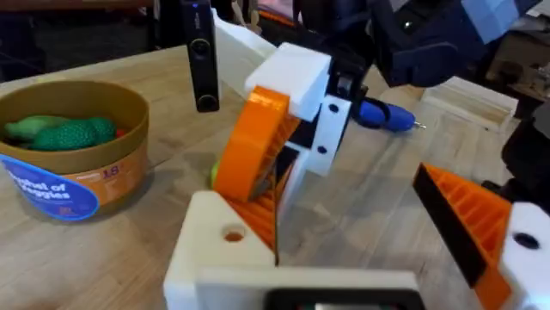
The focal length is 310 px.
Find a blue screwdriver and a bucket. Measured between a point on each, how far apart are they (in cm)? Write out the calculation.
Blue screwdriver: pixel (376, 114), depth ≈ 60.0 cm
Bucket: pixel (79, 183), depth ≈ 28.7 cm
Offset in the image plane ≈ 39.1 cm
Depth offset = 60.0 - 28.7 = 31.3 cm
Distance = sqrt(offset in the image plane^2 + depth offset^2) = sqrt(39.1^2 + 31.3^2) = 50.1 cm
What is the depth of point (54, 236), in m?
0.312
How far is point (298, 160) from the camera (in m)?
0.251
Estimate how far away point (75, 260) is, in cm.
29.5
